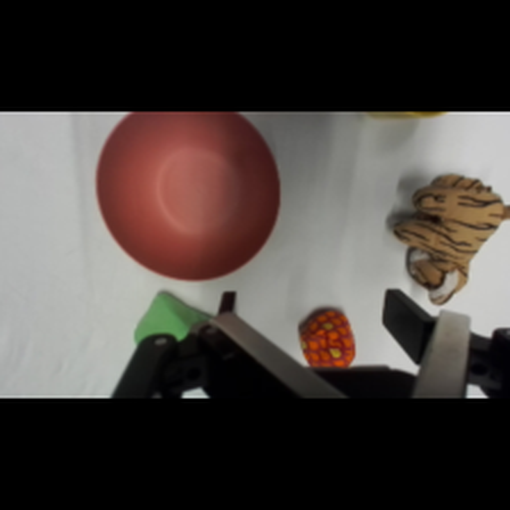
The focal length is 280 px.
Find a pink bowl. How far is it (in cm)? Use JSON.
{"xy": [187, 194], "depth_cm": 31.5}
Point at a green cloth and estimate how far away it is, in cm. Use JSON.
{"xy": [167, 315], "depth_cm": 32.7}
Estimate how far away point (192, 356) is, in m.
0.101
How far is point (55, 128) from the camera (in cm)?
29.3
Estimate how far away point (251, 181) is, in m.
0.303
